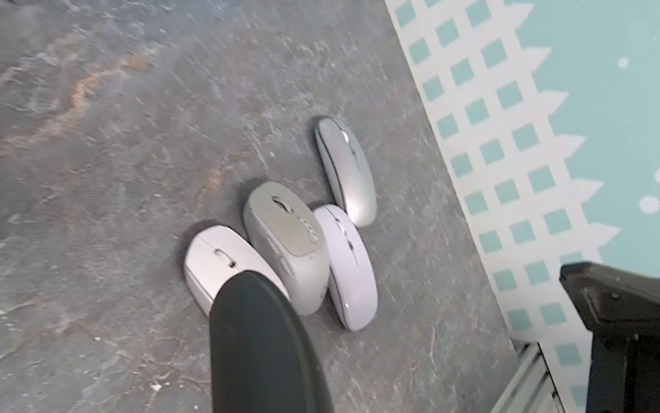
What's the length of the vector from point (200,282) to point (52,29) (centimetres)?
~18.9 centimetres

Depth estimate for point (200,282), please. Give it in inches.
~12.9 inches

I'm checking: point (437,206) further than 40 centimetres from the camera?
yep

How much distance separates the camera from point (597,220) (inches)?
~27.3 inches

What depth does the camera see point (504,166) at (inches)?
~29.6 inches

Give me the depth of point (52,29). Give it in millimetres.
~322 millimetres

